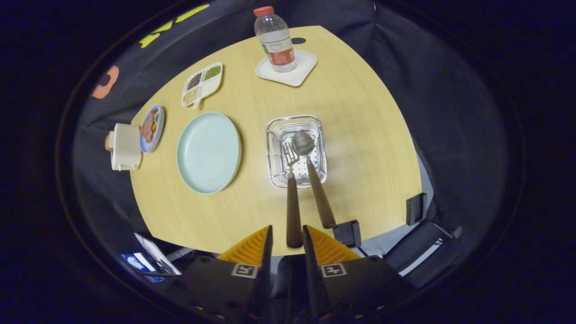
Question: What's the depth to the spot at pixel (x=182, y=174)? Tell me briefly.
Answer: About 28.9 cm from the camera.

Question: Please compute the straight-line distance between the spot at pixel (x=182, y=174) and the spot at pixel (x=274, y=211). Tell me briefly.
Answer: 25.4 cm

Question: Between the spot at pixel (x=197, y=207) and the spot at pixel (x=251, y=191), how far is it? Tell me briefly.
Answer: Roughly 18.4 cm in a straight line.

